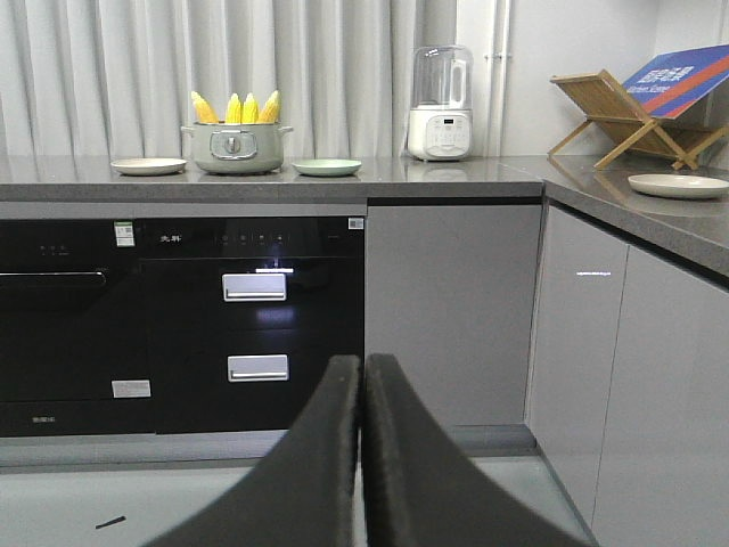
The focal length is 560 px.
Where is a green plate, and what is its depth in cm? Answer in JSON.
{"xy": [325, 166], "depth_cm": 152.0}
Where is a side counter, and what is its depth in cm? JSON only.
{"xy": [604, 199], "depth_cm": 116.2}
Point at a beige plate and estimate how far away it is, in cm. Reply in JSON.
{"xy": [147, 166], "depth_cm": 148.6}
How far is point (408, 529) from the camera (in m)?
0.061
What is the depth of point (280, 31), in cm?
191.9
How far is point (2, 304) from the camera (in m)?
1.465
